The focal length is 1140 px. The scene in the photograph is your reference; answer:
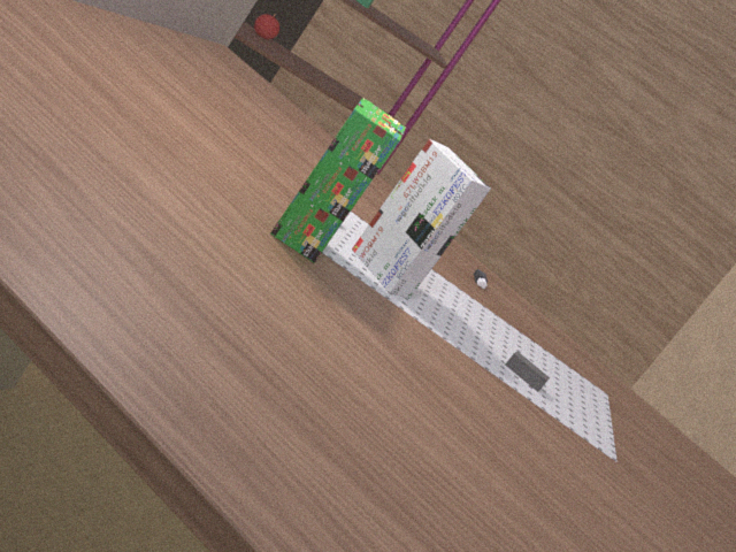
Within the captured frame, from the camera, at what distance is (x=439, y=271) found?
160.5cm

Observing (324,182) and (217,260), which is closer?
(217,260)

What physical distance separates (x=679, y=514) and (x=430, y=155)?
0.519m

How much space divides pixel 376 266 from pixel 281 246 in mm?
161

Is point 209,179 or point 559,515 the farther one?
point 209,179

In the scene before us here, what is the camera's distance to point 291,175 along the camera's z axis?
1562 millimetres

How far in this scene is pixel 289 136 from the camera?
1735 mm

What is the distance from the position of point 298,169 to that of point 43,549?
0.807 m

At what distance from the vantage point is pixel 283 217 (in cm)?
129.8

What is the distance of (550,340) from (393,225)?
375mm

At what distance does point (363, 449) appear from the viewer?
98.4cm

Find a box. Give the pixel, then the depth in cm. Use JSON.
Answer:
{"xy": [338, 179], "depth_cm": 127.9}

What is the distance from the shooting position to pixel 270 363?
101.5cm

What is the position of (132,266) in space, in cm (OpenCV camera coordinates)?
(-20.9, -0.9, 101.2)

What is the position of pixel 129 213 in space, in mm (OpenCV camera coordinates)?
(-232, -61, 1108)

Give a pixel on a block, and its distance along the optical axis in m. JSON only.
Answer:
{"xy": [527, 370], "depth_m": 1.415}

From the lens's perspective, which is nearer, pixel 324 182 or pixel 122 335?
pixel 122 335

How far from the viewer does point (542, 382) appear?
1409 millimetres

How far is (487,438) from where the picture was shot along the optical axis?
1.179m
